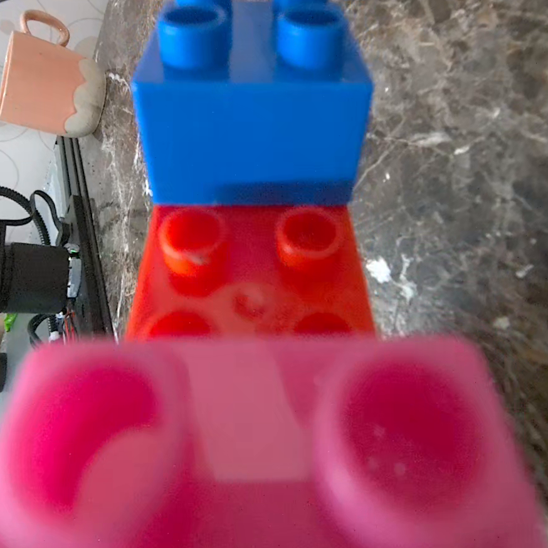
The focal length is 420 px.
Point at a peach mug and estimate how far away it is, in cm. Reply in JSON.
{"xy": [42, 81], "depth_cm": 42.1}
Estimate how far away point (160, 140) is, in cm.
5.8
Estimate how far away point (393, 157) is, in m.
0.145
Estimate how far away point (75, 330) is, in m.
0.396
